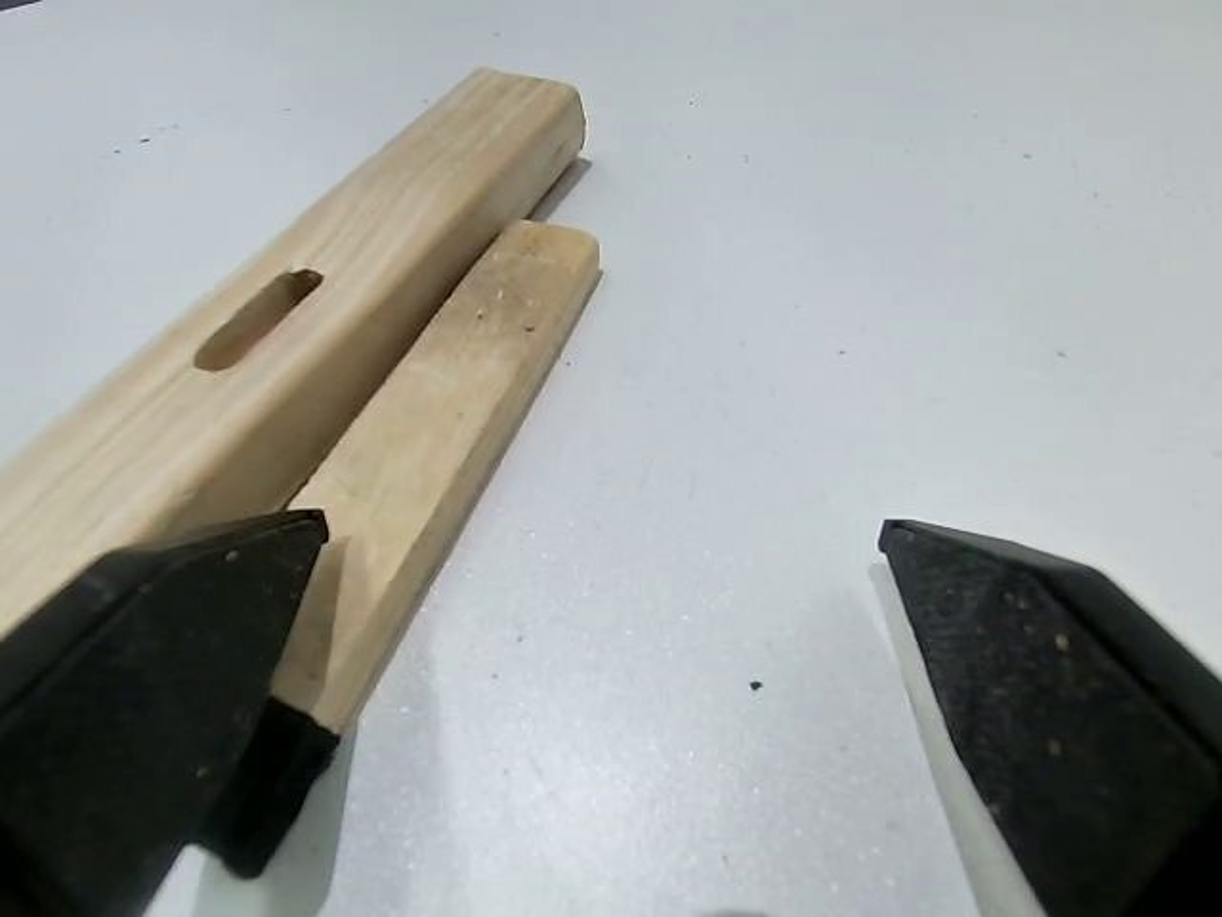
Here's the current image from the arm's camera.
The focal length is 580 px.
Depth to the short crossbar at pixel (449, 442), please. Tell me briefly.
The range from the camera to the short crossbar at pixel (449, 442) is 111 mm.
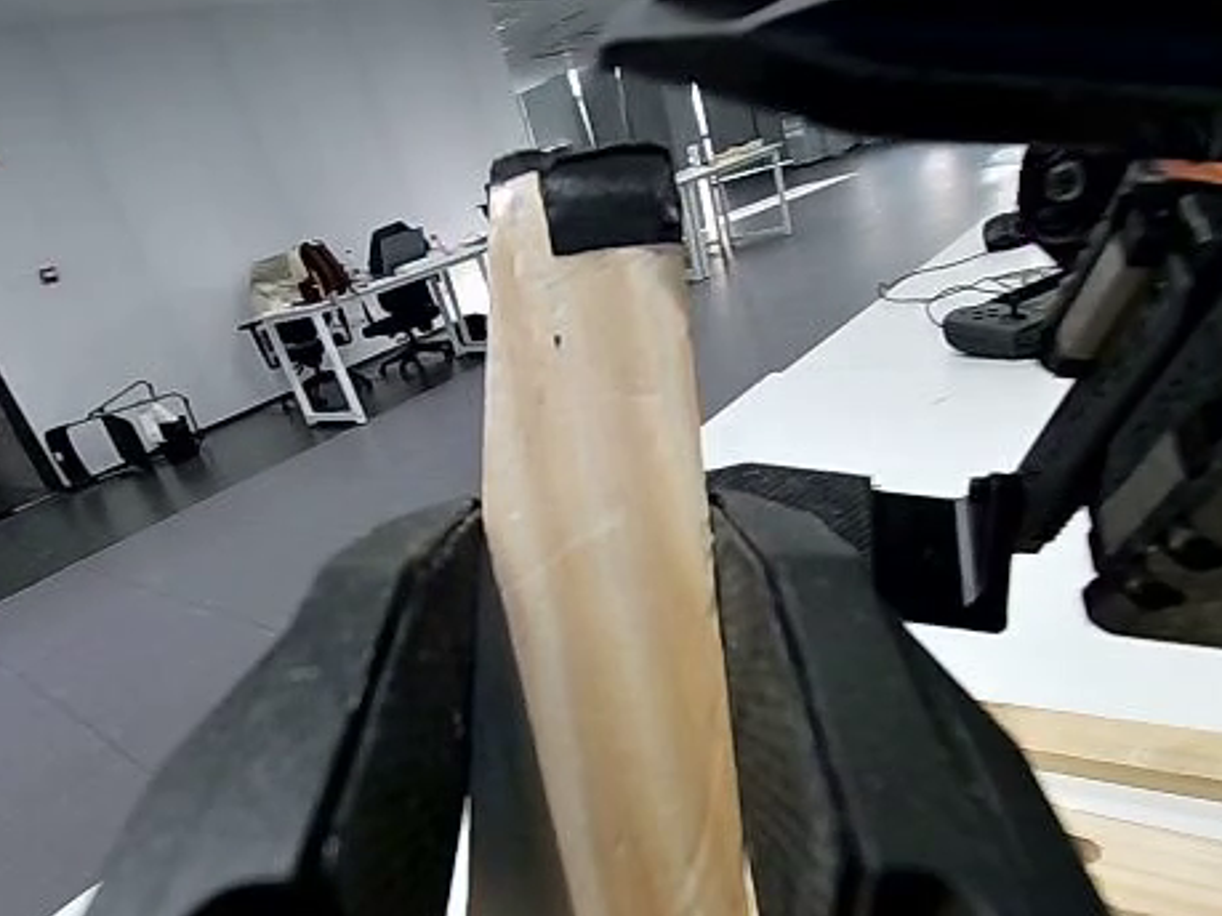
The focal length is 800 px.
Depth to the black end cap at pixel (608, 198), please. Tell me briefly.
The range from the camera to the black end cap at pixel (608, 198) is 101 mm.
